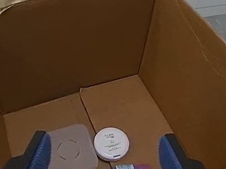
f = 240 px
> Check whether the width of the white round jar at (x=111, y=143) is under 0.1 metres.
yes
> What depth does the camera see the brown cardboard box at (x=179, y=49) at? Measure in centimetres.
33.2
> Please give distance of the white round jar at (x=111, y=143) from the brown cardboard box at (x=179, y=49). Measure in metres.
0.177
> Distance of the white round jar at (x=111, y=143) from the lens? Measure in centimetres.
36.2
